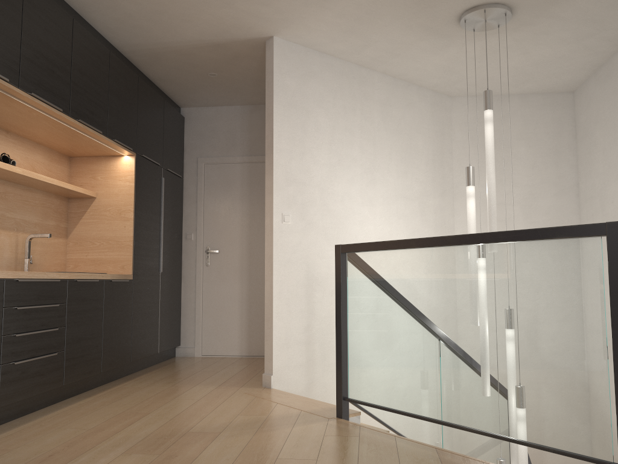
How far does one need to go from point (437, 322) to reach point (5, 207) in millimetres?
3120

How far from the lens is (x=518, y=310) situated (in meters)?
2.29

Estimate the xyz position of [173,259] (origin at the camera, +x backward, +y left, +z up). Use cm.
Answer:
(-550, 139, -28)

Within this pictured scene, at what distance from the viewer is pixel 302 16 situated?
153 inches

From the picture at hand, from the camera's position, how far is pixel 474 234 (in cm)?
245

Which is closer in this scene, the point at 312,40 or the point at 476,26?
the point at 476,26

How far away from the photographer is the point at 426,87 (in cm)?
533

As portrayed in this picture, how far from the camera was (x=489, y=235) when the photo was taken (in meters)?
2.39

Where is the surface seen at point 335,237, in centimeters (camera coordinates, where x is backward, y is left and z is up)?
(-444, -22, -4)

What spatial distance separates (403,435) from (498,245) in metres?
1.61

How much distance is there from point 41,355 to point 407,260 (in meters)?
2.30

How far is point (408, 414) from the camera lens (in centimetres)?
271

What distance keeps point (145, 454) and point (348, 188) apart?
276 cm

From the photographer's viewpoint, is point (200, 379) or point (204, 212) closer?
point (200, 379)

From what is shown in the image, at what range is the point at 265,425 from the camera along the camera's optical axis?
2932 mm

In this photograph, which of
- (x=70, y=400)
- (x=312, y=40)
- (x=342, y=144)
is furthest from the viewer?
(x=342, y=144)

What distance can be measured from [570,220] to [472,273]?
3444 mm

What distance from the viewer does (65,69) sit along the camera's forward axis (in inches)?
140

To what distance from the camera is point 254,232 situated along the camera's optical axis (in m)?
5.70

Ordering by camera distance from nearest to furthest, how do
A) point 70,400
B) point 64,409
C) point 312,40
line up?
point 64,409
point 70,400
point 312,40

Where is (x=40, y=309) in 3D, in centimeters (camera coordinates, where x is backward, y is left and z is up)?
(-325, 163, -47)

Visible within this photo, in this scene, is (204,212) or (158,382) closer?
(158,382)

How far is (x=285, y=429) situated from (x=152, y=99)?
11.2 ft
